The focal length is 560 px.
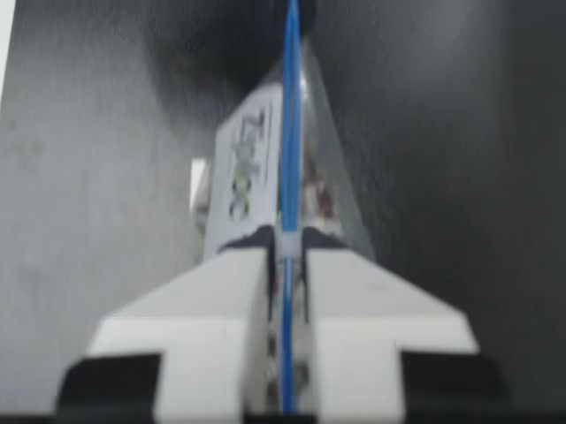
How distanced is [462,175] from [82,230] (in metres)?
0.208

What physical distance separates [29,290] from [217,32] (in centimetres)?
17.1

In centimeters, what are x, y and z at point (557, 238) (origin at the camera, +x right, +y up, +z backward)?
(15.4, -1.0, -31.2)

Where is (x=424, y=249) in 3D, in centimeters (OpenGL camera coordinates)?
(7.9, -1.6, -30.8)

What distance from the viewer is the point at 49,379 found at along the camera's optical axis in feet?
0.893

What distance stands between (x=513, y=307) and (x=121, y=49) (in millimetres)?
256

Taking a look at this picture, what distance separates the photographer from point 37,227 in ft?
0.929

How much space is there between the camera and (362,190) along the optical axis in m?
0.308

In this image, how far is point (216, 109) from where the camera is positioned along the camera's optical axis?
0.309 m

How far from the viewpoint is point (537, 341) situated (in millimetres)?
302

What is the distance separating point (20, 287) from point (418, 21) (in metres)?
0.263

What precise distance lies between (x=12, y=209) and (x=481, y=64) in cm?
27.2

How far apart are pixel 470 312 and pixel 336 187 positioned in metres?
0.099

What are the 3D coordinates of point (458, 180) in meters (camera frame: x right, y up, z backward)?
(0.100, 0.022, -0.317)

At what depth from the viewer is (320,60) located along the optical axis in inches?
12.54

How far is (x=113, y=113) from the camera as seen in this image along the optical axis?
30.3 cm

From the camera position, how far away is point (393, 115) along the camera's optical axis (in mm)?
321

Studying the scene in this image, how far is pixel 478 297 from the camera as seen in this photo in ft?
0.996
